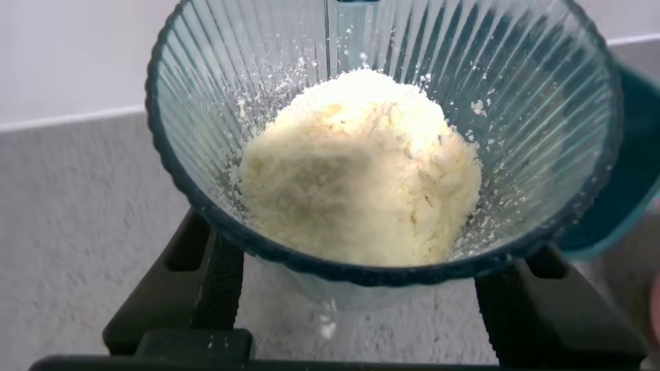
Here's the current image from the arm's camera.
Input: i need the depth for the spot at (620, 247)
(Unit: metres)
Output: 0.292 m
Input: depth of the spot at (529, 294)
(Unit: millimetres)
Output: 74 mm
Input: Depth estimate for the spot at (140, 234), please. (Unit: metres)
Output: 0.335 m
